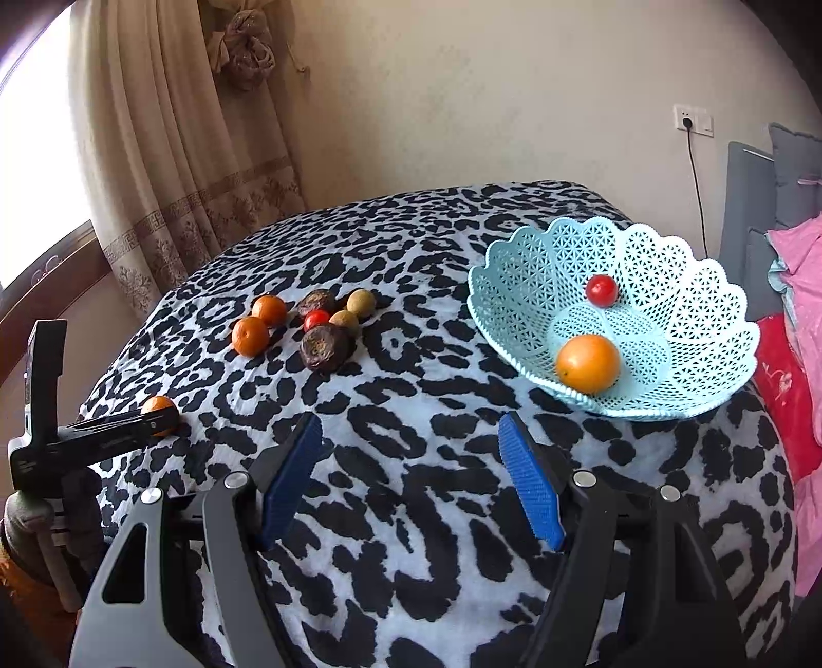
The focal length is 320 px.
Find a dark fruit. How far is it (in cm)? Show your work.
Location: (323, 346)
Edge pixels: (322, 371), (327, 323)
Apparent size = √((327 - 322)² + (371 - 323)²) = 48 px
Actual size ≈ 3.9 cm
Depth = focal length · actual size / apparent size = 320 · 3.9 / 48 = 26.0 cm
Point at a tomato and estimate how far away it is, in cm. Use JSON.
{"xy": [600, 291], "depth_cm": 22.1}
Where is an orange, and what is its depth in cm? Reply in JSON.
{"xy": [586, 365], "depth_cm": 16.0}
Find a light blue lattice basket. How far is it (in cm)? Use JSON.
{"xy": [532, 307], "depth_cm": 24.2}
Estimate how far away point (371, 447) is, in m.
0.187
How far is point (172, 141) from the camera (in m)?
0.590
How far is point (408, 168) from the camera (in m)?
1.019
